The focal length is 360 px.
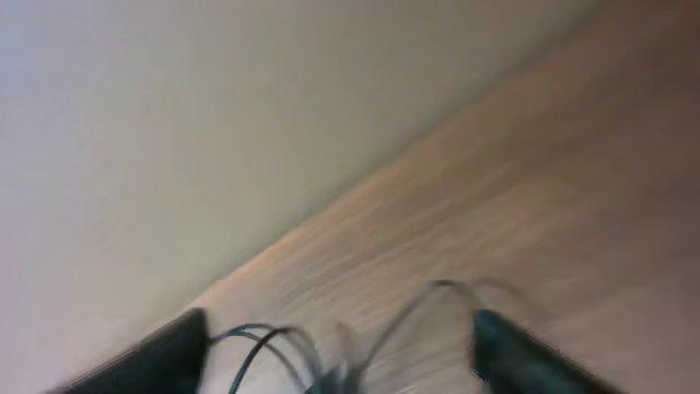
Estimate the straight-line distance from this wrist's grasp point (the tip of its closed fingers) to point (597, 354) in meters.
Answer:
0.20

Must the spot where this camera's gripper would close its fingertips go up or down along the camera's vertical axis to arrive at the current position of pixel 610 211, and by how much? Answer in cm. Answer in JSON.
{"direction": "up", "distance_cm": 2.4}

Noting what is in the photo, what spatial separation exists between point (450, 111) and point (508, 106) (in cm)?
6.5

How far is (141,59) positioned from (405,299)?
32.0 cm

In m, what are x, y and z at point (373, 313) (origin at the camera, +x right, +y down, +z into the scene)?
(0.024, 0.105, 0.316)

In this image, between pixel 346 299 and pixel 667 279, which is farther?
pixel 346 299

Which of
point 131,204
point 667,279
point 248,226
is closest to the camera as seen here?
point 667,279

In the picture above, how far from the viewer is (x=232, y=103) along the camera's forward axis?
0.36 m

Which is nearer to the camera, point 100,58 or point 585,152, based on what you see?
point 585,152

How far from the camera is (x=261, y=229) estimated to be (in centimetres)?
47.1

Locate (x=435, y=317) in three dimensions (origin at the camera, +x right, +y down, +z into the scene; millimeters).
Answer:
(71, 96, 280)

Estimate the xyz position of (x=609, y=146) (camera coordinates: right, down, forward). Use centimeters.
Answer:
(20.8, -3.9, 27.7)

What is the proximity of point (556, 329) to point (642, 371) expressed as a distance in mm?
45

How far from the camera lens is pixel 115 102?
340 millimetres

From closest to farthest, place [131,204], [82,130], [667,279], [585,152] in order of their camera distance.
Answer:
1. [667,279]
2. [585,152]
3. [82,130]
4. [131,204]

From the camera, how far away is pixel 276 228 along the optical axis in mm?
473

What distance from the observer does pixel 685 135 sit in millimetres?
250

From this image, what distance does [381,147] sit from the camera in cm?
42.4

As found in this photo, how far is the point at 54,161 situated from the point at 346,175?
0.31m

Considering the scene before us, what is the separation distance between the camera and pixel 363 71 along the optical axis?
0.36 m

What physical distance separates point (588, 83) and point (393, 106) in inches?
7.28

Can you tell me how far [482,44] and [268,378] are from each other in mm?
400

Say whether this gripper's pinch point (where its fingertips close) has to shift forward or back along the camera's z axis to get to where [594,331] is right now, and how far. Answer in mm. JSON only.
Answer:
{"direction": "forward", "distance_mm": 122}

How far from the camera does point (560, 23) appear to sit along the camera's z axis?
367mm

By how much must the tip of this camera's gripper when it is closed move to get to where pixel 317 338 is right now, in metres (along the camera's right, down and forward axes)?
(-0.027, 0.100, 0.241)

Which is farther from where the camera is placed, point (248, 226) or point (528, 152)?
point (248, 226)

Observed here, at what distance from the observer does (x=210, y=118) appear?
367 millimetres
